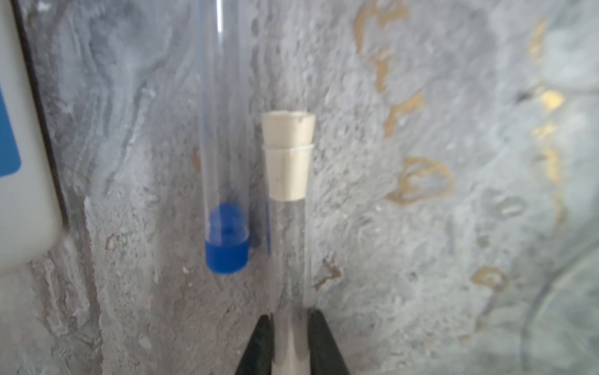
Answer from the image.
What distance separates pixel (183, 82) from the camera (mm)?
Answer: Around 81 mm.
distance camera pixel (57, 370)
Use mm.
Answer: Around 196 mm.
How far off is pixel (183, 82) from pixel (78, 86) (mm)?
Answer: Around 52 mm.
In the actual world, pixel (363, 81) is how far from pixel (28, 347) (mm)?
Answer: Around 329 mm.
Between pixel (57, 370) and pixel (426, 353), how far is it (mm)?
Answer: Around 288 mm.
